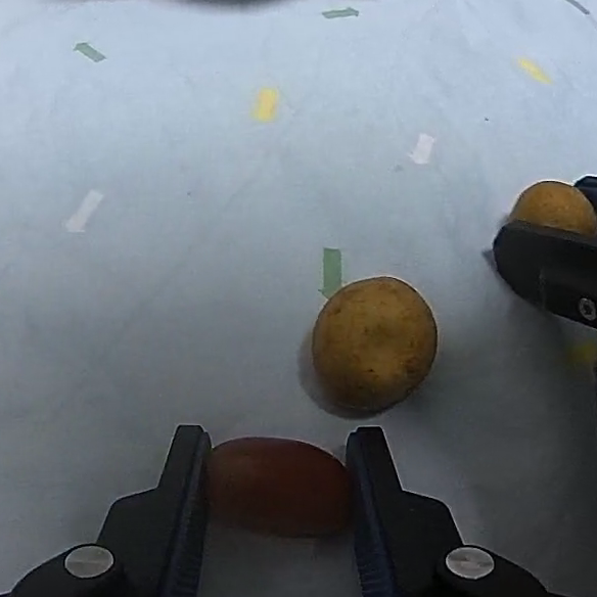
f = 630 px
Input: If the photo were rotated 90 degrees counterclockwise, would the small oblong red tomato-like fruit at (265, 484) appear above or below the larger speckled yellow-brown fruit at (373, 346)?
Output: Below.
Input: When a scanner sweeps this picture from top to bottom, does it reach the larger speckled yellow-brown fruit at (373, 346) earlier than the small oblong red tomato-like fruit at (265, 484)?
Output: Yes.
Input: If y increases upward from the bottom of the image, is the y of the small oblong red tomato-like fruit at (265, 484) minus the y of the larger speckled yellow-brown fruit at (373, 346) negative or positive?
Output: Negative.
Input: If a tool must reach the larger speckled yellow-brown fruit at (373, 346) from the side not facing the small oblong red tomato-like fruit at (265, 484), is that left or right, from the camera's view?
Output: Right.
